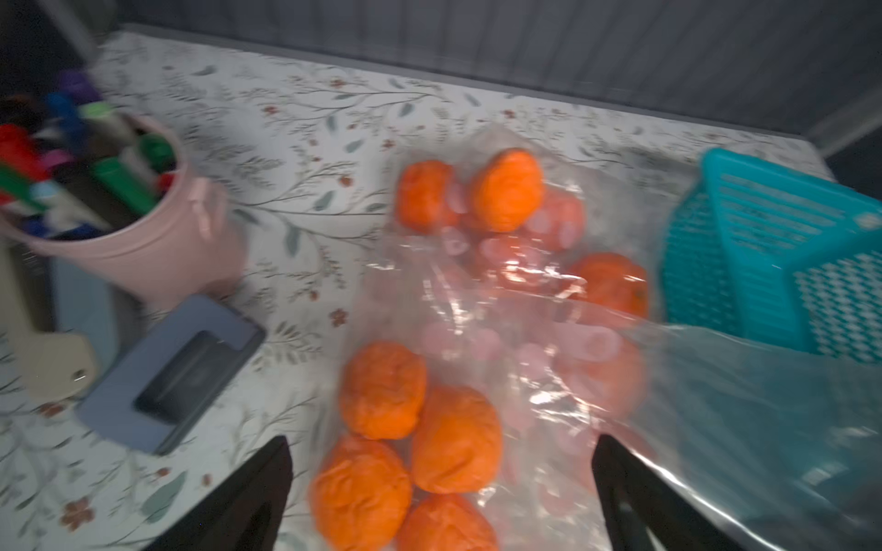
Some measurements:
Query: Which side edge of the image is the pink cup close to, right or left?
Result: left
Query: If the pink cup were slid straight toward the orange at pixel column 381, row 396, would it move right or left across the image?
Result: right
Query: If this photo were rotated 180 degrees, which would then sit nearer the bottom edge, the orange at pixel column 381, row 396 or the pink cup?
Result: the pink cup
